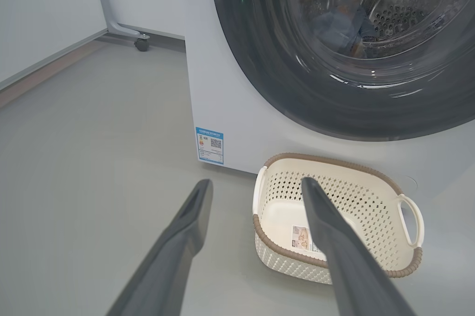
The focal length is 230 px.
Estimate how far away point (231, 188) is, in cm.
54.3
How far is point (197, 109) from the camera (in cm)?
46.3
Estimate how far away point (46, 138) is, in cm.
58.0
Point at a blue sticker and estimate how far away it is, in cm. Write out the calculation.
Location: (209, 145)
Endpoints: (197, 146), (222, 145)
Apparent span = sqrt((222 - 197)^2 + (146 - 145)^2) = 25 px
Physical span: about 6.1 cm
Depth = focal length * physical span / apparent span = 230 * 6.1 / 25 = 56.1 cm
